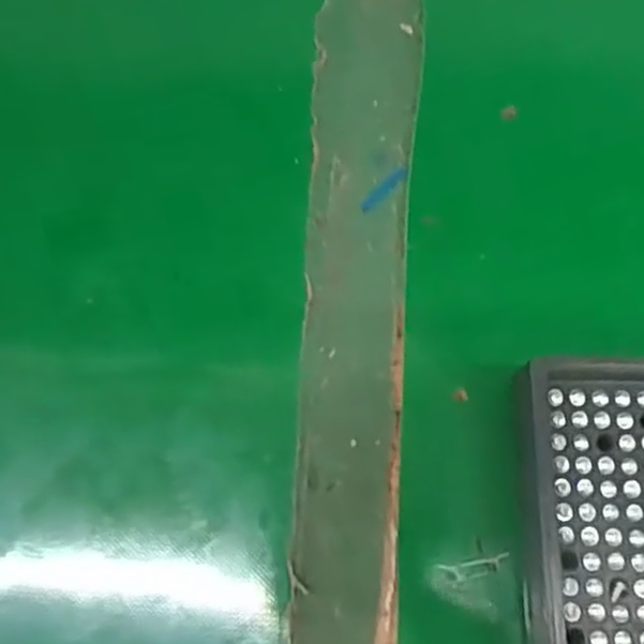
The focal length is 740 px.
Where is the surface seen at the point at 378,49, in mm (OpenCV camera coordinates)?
(20, -95, 254)

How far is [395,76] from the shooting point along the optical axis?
9.86 inches

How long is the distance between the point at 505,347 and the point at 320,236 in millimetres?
67

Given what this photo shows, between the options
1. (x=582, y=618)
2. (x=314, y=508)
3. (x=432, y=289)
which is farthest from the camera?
(x=432, y=289)

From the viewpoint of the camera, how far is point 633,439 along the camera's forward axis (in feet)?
0.65

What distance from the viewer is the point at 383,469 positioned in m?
0.21

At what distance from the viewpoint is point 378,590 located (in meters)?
0.20

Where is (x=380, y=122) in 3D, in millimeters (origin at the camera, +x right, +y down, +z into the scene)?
(20, -67, 245)

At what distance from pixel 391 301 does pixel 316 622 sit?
0.305 ft

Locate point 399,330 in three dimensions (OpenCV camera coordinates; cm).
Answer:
(2.3, 0.2, 22.4)

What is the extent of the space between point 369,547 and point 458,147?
12.8 cm

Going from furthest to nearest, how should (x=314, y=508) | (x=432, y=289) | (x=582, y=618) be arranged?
(x=432, y=289), (x=314, y=508), (x=582, y=618)

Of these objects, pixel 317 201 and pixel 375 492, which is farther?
pixel 317 201

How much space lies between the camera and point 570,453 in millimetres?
198

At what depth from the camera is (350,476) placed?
21.1 centimetres

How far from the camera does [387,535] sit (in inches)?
8.20

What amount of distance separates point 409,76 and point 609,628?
0.18m

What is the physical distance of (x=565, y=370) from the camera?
19.7cm

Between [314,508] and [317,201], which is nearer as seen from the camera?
[314,508]

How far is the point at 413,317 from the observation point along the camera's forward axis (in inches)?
8.86

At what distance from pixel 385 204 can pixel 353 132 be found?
0.03 meters

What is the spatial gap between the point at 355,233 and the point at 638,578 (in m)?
0.12

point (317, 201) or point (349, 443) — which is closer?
point (349, 443)
